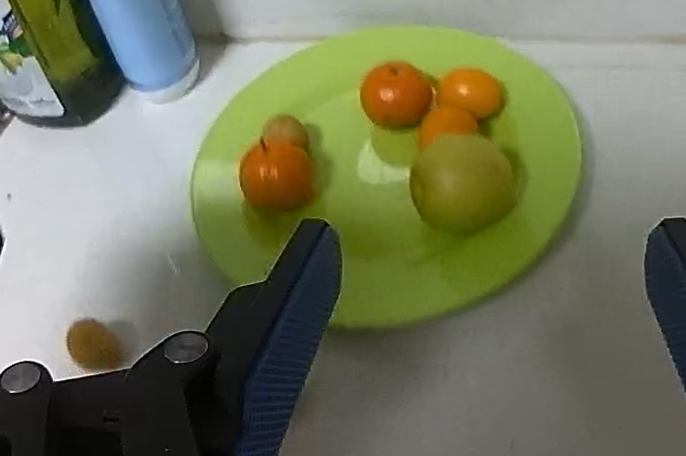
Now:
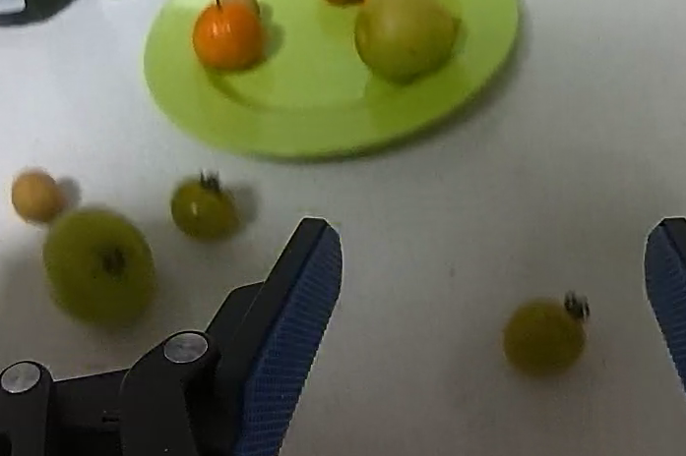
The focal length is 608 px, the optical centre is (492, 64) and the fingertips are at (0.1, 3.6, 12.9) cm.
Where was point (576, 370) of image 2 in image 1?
out of view
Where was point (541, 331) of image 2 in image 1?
out of view
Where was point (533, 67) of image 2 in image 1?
[595, 201]
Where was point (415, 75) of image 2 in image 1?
[475, 228]
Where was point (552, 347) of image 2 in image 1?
out of view
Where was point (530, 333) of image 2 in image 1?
out of view
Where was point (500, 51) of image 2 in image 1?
[562, 199]
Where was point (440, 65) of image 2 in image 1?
[500, 217]
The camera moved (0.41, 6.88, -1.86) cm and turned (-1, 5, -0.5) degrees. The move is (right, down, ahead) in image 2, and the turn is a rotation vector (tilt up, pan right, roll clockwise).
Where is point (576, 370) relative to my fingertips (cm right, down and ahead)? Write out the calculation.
Same point in image 1: out of view, so can't triangulate
Estimated depth ≈ 20.5 cm
Right of the camera ≈ 3.1 cm
Down from the camera ≈ 11.4 cm
Offset = (right, down, depth) - fingertips = (3.1, 11.4, 20.5) - (0.1, 3.6, 12.9) = (3.0, 7.8, 7.6) cm
Between the fingers? no
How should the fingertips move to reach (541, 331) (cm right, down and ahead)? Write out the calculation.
Same point in image 1: out of view, so can't triangulate
Estimated depth ≈ 19.4 cm
Right of the camera ≈ 1.7 cm
Down from the camera ≈ 9.2 cm
Offset = (right, down, depth) - fingertips = (1.7, 9.2, 19.4) - (0.1, 3.6, 12.9) = (1.6, 5.6, 6.5) cm
Between the fingers? no
